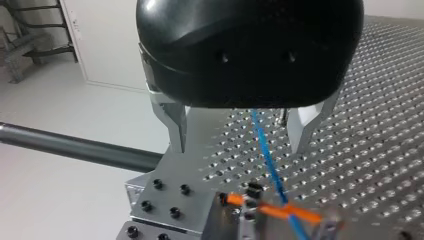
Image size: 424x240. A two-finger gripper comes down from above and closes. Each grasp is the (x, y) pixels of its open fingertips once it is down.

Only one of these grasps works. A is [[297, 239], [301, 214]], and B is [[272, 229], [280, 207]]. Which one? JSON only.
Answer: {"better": "A", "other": "slips"}

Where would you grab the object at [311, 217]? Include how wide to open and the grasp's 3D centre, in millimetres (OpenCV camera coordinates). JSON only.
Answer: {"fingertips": [[275, 217], [323, 238]], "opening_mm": 45, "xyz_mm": [77, 91, 281]}

